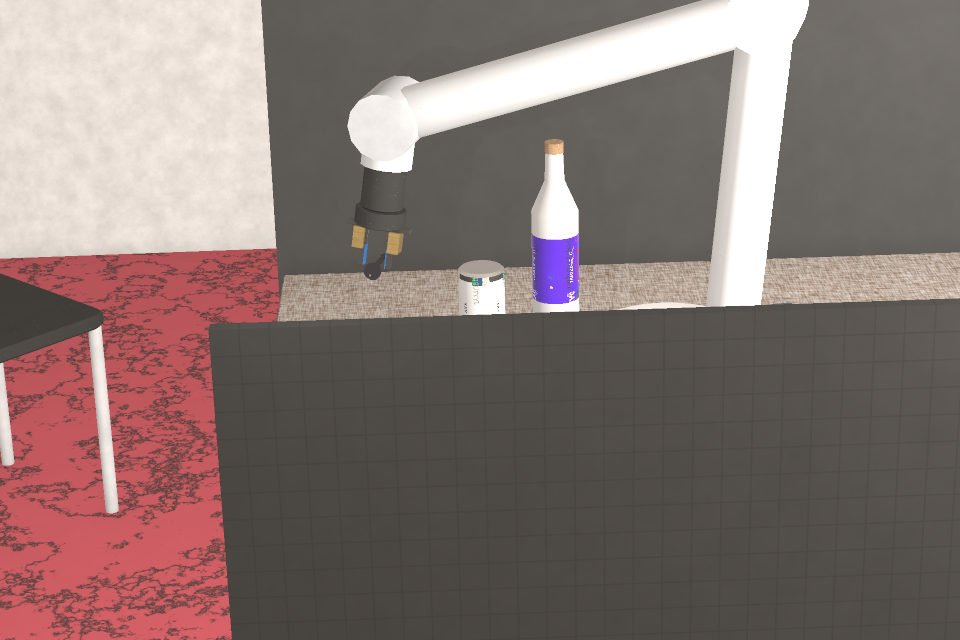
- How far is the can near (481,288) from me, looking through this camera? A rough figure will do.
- 335 centimetres
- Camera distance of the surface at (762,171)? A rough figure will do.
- 286 centimetres
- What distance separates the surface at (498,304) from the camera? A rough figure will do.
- 337 centimetres
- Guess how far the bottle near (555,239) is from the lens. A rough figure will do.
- 337 centimetres
